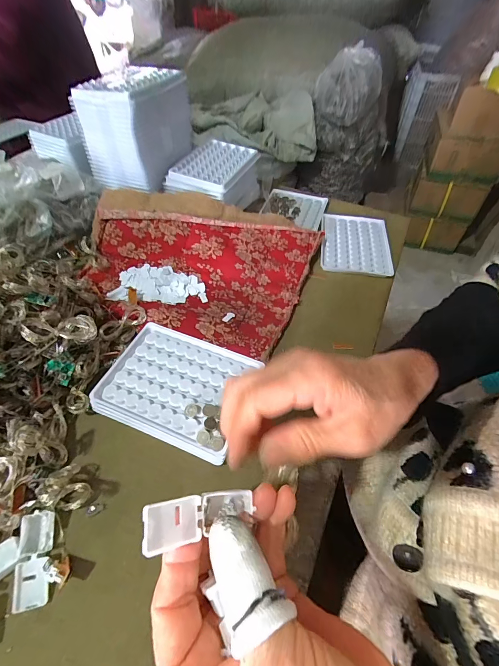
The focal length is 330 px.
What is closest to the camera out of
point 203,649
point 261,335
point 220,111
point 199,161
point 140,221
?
point 203,649

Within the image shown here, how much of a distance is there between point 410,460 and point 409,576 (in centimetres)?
9.5

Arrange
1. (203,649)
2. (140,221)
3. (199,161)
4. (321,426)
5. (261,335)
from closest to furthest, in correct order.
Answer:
(203,649)
(321,426)
(261,335)
(140,221)
(199,161)

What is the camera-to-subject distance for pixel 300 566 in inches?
8.98

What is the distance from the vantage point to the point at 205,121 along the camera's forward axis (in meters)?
1.386

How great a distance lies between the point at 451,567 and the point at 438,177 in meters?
1.635

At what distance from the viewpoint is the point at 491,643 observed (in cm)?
16.4

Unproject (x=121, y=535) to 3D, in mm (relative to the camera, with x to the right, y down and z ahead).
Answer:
(-93, 148, 238)

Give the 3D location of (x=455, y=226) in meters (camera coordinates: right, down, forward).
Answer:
(1.058, -0.547, 1.669)

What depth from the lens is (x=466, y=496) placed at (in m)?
0.190

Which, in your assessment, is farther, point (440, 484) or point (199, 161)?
point (199, 161)

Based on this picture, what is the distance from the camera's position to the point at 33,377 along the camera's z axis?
29.0cm

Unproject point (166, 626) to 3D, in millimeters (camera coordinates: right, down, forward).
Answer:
(-35, 125, 139)

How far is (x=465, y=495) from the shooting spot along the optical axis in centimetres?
19.1

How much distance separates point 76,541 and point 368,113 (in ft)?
5.925

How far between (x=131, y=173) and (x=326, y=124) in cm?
127.6

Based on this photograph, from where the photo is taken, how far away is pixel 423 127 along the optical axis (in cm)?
224.5

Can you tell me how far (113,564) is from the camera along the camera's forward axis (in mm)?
227

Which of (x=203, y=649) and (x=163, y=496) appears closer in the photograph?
(x=203, y=649)

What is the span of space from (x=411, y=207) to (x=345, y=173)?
38.1cm

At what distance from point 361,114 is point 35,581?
1.746 meters

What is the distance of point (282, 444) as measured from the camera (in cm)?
18.9

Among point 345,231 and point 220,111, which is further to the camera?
point 220,111
